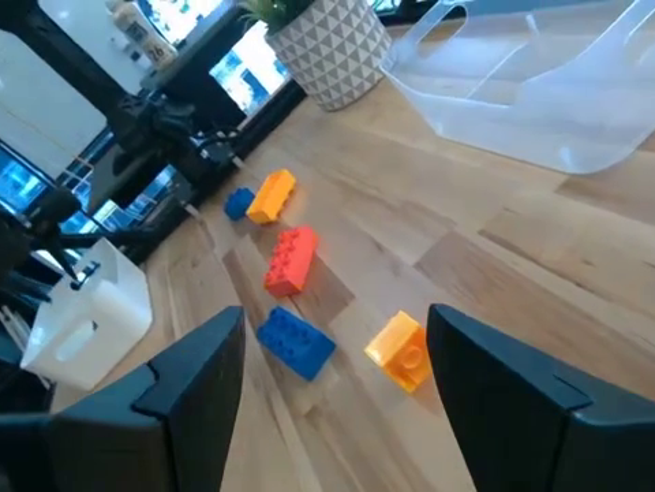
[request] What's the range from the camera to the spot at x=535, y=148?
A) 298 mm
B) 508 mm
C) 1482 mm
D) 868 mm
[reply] A
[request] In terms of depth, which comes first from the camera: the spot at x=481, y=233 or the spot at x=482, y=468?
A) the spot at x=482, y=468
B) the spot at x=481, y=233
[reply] A
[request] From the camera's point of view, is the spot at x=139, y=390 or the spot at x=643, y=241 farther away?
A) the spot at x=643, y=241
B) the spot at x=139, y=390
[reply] A
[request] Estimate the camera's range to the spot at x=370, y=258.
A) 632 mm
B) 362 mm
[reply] B
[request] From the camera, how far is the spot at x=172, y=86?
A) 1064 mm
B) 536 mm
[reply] A
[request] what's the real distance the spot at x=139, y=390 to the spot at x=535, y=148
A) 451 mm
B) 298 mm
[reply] B
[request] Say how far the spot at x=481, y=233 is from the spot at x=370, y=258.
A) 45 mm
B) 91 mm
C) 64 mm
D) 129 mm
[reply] B
